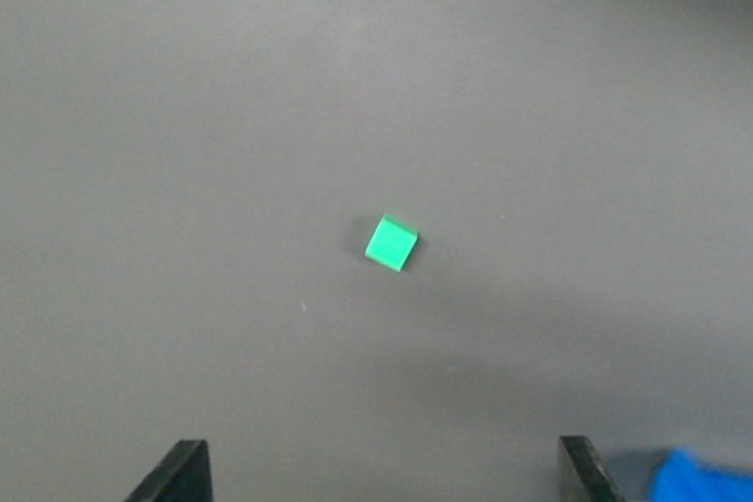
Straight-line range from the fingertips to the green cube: 0.410 meters.
